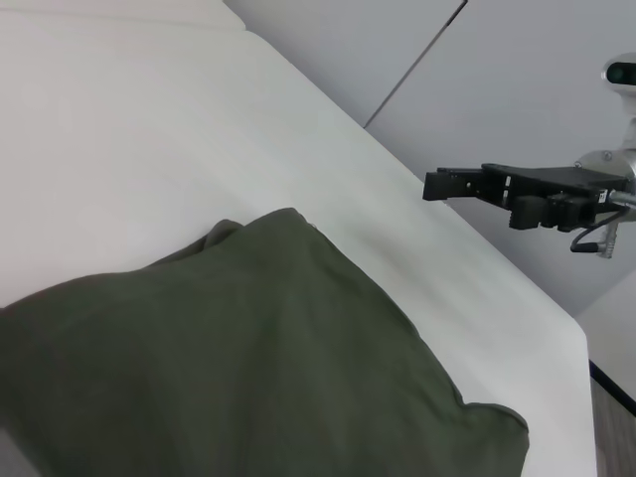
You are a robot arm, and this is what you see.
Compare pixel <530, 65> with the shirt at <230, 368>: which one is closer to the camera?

The shirt at <230, 368>.

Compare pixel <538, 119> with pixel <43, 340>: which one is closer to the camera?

Pixel <43, 340>.

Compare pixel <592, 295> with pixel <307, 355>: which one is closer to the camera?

Pixel <307, 355>.

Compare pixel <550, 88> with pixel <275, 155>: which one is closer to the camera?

Pixel <275, 155>.

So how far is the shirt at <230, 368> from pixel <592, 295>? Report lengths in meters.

0.677 m.

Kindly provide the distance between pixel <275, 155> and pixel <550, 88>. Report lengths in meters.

0.389 m.

